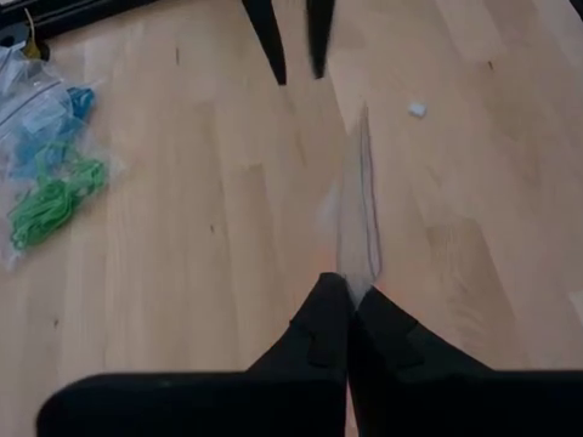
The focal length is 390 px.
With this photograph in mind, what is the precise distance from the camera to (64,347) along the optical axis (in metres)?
0.371

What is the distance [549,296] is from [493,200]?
8.7cm

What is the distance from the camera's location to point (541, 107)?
343 mm

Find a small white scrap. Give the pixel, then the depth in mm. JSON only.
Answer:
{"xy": [417, 109], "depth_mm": 372}

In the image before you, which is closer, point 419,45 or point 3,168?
point 419,45

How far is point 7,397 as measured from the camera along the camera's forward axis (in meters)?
0.366

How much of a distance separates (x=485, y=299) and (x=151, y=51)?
46.9cm

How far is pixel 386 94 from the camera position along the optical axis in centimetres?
38.9

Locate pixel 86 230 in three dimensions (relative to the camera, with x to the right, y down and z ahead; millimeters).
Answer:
(-212, 12, 417)

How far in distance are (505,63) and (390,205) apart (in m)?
0.185

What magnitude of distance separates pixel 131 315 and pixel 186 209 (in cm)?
11.0

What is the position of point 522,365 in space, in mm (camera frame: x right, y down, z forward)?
(167, 106, 272)

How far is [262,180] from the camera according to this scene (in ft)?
1.267

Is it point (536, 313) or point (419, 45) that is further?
point (419, 45)

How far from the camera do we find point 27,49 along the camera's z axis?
517 mm

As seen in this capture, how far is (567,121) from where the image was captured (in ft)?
1.087

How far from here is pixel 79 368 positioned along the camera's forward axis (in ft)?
1.178

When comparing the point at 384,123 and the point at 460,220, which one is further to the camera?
the point at 384,123
